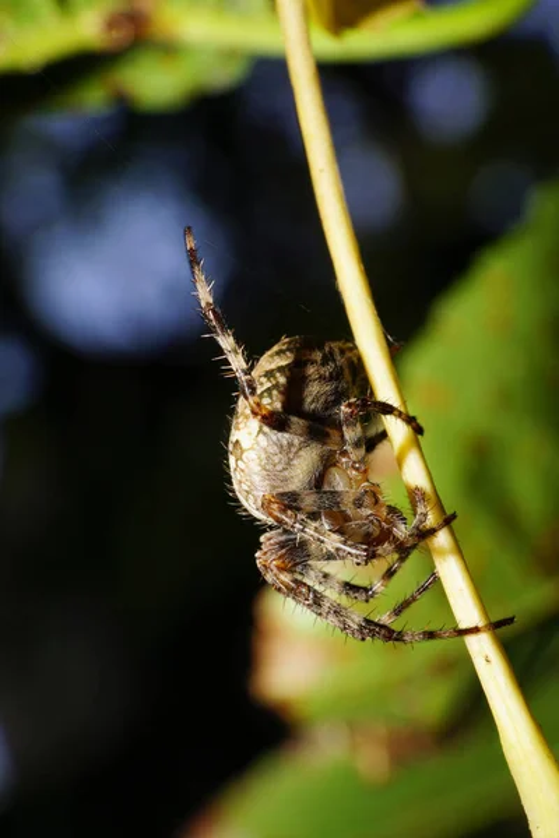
How much distance separates the camera from the spider, in millimetres? Number only. Answer: 79
Quick question, how long is the spider, in millimetres? Number only. Answer: 27
